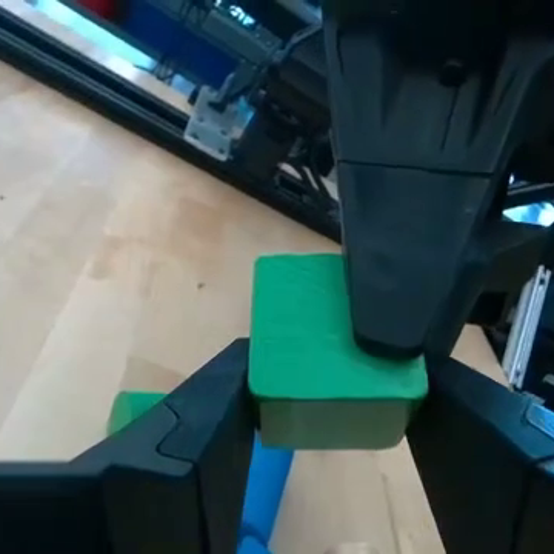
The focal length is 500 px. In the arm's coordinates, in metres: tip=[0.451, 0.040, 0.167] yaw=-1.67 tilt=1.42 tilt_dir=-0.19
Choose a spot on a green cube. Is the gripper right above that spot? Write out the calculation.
Green cube: at (337, 394)
Spot straight below the gripper: (324, 368)
Error right in the image ≈ -0.008 m (as if seen from straight overhead; perspective puts the point's pixel right of the landing spot)
Error up in the image ≈ -0.024 m
Image right, in the arm's axes = (cos(yaw), sin(yaw)) = (cos(-1.67), sin(-1.67)) = (-0.099, -0.995)
Image up, in the arm's axes = (-sin(yaw), cos(yaw)) = (0.995, -0.099)
Move = error right × image right + error up × image up = -0.008 × (-0.099, -0.995) + (-0.024) × (0.995, -0.099) = (-0.023, 0.010) m
Target = tip + move = (0.451, 0.040) + (-0.023, 0.010) = (0.428, 0.050) m
Length of the move = √((-0.023)² + 0.010²) = 0.025 m
Lined up (within 0.02 m)? 0.025 ≥ 0.02, so no
